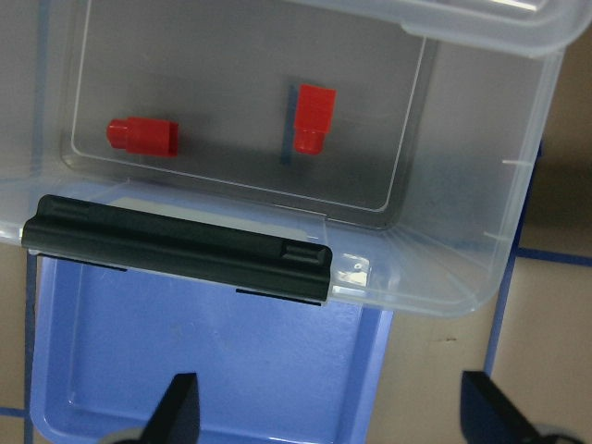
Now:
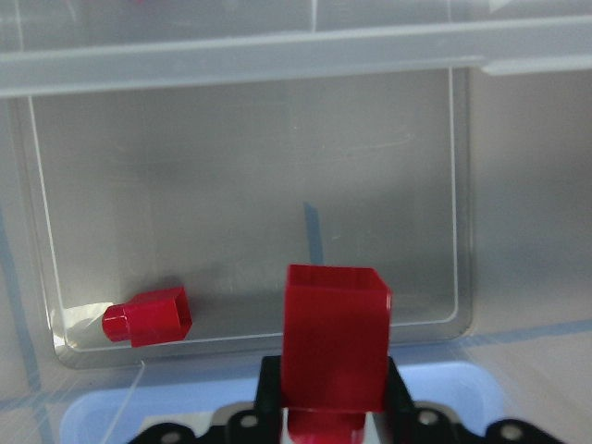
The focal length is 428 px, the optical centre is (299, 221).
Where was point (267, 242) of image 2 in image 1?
[253, 108]
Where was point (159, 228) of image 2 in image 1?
[171, 72]
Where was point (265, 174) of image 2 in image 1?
[266, 52]
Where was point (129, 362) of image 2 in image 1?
[118, 175]
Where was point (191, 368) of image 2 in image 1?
[167, 189]
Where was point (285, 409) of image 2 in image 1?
moved
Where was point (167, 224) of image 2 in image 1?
[178, 70]
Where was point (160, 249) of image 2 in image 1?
[167, 89]
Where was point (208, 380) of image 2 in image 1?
[178, 197]
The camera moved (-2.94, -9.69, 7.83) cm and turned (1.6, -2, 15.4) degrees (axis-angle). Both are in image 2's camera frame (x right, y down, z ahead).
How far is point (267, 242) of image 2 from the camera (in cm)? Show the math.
Match in image 1: (253, 108)
Lens distortion: small
With the camera's turn undone = (253, 108) rotated by (-1.6, 2, -15.4) degrees = (242, 135)
Shift in y = 135 - 242 = -107 px
Pixels from centre = 135 - 221 = -86 px
Depth = (focal length * move down - pixels from centre * move ahead) / shift = (428 * (-9.69) - (-86) * 7.83) / (-107) = (-4147.32 - (-673.38)) / (-107) = -3473.94 / (-107) = 32.5 cm
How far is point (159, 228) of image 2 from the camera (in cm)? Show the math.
Match in image 1: (171, 72)
Lens distortion: small
With the camera's turn undone = (171, 72) rotated by (-1.6, 2, -15.4) degrees = (155, 123)
Shift in y = 123 - 228 = -105 px
Pixels from centre = 123 - 221 = -98 px
Depth = (focal length * move down - pixels from centre * move ahead) / shift = (428 * (-9.69) - (-98) * 7.83) / (-105) = (-4147.32 - (-767.34)) / (-105) = -3379.98 / (-105) = 32.2 cm
